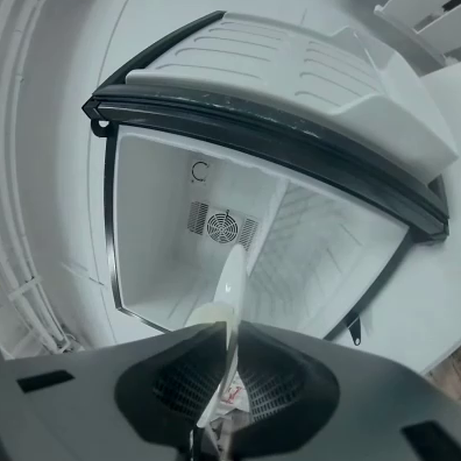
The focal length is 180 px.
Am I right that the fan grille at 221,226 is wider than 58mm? yes
